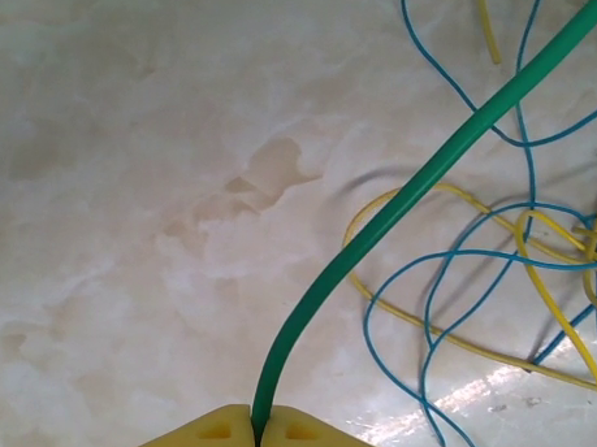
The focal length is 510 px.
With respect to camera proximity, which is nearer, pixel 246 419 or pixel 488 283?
pixel 246 419

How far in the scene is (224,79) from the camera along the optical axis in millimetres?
244

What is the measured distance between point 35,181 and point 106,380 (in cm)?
10.2

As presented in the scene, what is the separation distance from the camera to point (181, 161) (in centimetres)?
24.2

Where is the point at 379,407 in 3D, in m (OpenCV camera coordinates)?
(0.039, 0.089, 0.247)

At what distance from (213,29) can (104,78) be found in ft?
0.19

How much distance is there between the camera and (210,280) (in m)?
0.24

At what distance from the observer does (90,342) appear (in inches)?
9.36

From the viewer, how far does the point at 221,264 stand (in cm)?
24.3

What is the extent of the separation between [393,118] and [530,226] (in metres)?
0.08

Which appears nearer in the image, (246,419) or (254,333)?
(246,419)

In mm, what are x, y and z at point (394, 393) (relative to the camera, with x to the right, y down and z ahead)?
(46, 82, 248)

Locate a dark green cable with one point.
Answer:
[420,178]

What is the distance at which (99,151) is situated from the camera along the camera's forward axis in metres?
0.24

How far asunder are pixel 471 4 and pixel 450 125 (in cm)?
5.8

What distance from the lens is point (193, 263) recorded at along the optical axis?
0.24 m

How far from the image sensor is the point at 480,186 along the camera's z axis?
9.91 inches
